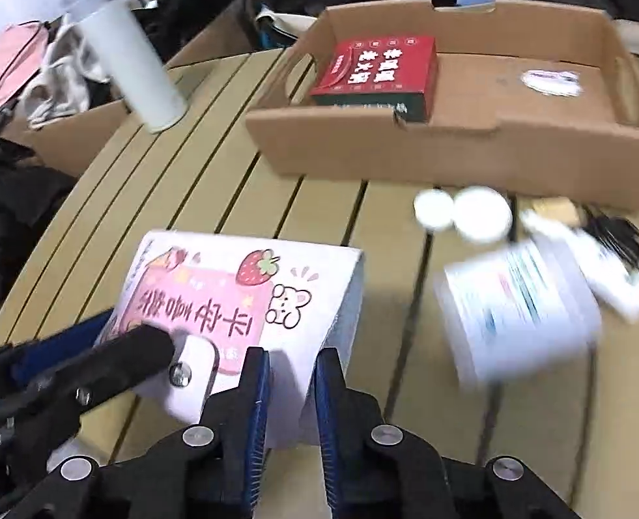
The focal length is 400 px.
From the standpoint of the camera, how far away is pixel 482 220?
0.807 feet

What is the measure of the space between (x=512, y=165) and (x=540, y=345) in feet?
0.410

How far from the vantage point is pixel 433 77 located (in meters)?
0.336

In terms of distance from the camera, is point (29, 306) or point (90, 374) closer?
point (90, 374)

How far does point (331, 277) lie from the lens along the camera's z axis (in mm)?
126

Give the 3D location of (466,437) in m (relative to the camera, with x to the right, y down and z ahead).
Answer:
(0.080, 0.096, 0.191)

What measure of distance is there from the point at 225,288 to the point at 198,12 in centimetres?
70.1

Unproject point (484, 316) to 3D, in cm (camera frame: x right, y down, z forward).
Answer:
(8.2, 2.8, 18.6)

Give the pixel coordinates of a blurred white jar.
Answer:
(519, 316)

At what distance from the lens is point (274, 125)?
0.964 ft

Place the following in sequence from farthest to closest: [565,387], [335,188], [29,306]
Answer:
[29,306]
[335,188]
[565,387]

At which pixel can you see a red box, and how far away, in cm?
[376,75], 33.2 cm

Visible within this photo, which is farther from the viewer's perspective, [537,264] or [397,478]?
[537,264]

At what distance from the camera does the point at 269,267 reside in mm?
134

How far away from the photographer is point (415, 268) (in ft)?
0.842

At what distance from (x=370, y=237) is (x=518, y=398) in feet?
0.482

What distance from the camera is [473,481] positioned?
0.065 metres

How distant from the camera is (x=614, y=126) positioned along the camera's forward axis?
0.183 metres

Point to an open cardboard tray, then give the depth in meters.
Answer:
(460,146), 0.250 meters

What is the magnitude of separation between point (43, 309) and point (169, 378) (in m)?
0.327
